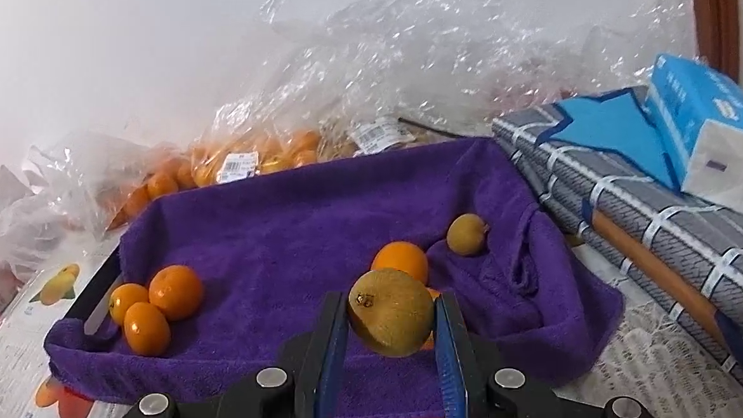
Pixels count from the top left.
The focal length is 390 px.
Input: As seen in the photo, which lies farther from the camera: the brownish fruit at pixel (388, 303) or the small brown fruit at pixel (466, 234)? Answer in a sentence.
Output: The small brown fruit is deeper.
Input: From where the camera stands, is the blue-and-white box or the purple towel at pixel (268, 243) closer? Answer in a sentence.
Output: It's the blue-and-white box.
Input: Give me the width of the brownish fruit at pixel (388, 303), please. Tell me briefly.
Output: 0.024 m
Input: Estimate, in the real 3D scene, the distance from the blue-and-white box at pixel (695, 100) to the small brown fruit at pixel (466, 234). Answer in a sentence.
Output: I get 0.185 m.
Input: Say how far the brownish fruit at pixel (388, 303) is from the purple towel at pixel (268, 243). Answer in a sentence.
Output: I'd say 0.213 m.
